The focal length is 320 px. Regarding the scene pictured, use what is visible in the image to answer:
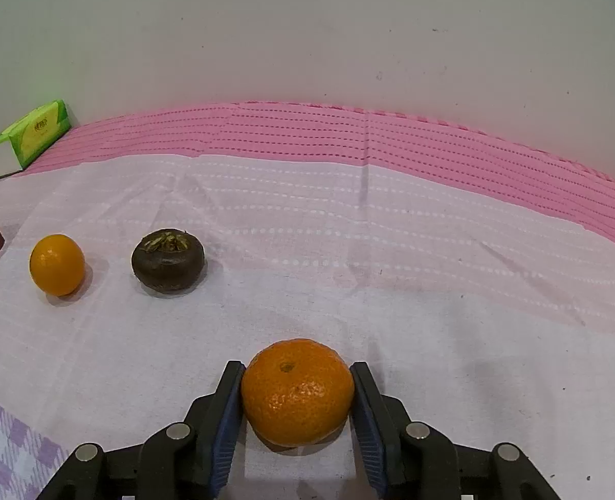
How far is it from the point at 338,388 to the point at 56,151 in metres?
0.469

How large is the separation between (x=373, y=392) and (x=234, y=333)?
0.070 m

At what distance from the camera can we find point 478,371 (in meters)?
0.120

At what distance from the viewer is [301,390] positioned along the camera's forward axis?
0.089 metres

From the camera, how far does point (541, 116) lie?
29.8 centimetres

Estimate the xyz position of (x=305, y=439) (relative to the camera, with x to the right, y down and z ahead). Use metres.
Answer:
(0.000, 0.059, 0.086)

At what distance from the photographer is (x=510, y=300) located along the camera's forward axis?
0.151 m

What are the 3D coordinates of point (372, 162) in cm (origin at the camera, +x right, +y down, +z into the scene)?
(5.4, -7.3, 25.1)

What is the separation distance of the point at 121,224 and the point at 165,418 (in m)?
0.143

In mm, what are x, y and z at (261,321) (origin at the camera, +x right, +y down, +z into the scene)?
(-21, 32, 139)

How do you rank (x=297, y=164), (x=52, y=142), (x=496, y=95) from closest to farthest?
(x=297, y=164)
(x=496, y=95)
(x=52, y=142)

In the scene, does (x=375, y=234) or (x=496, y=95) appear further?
(x=496, y=95)

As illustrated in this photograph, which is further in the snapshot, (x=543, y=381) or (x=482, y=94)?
(x=482, y=94)

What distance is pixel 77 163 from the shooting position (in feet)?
0.911

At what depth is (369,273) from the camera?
161mm

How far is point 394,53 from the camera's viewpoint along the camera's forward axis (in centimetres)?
29.9

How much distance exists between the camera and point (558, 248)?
19.1 centimetres

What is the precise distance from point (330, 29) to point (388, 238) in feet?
0.880

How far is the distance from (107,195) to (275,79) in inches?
9.18

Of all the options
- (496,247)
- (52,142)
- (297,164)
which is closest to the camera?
(496,247)

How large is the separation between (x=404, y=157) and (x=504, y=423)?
0.734ft

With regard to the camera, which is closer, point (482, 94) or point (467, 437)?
point (467, 437)

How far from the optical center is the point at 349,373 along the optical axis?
101 millimetres
